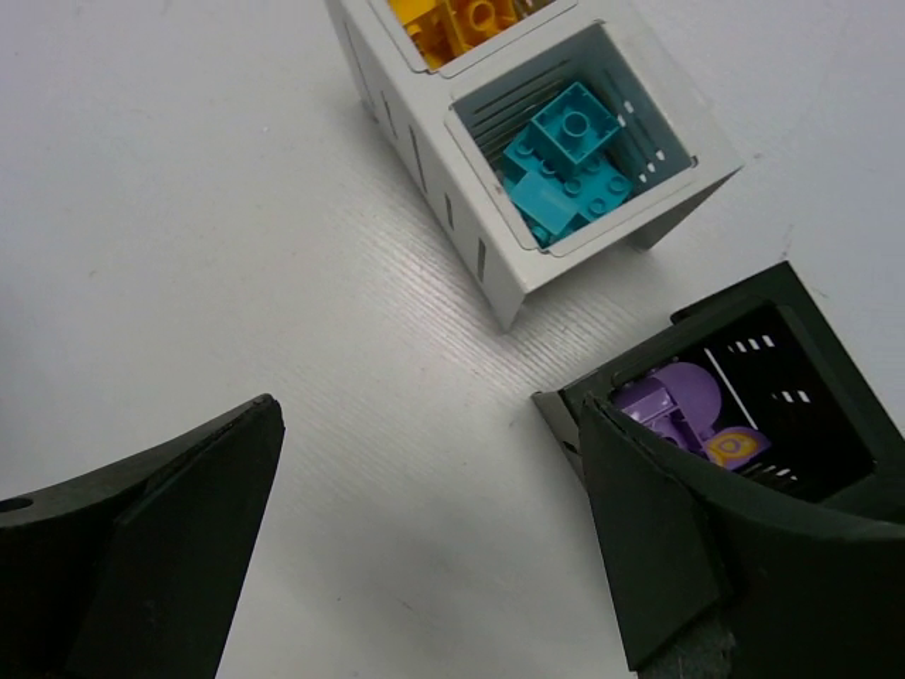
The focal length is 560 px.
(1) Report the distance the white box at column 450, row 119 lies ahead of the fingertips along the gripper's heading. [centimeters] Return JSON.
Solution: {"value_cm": 14.0}
